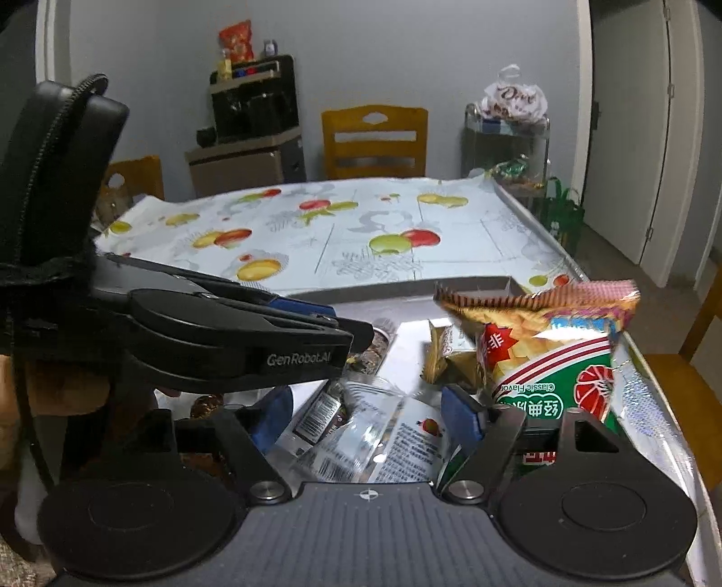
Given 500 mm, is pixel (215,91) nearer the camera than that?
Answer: no
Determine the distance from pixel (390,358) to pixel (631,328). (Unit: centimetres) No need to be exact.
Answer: 170 cm
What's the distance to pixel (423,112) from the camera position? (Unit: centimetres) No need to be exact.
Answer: 112 cm
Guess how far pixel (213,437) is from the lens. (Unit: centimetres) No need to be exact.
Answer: 8 cm
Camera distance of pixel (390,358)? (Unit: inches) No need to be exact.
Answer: 10 in
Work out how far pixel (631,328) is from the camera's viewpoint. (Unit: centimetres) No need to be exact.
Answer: 132 cm
